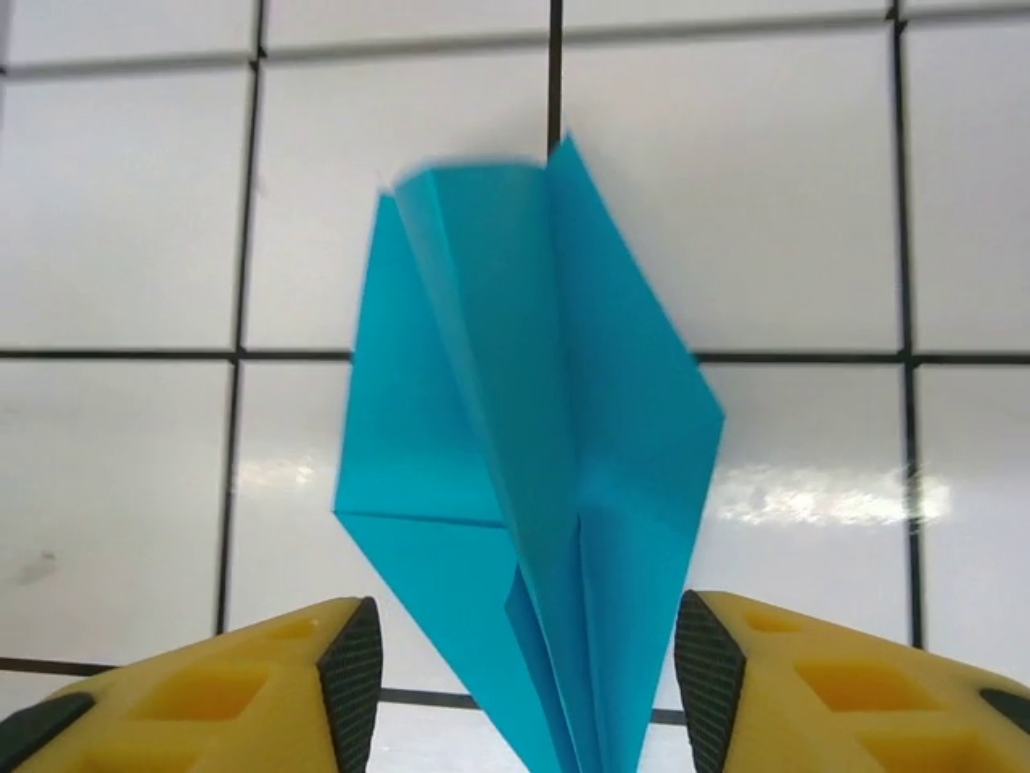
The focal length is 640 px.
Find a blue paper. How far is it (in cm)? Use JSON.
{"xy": [535, 417], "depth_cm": 16.3}
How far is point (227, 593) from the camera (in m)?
0.195
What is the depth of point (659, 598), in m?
0.166
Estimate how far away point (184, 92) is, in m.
0.213
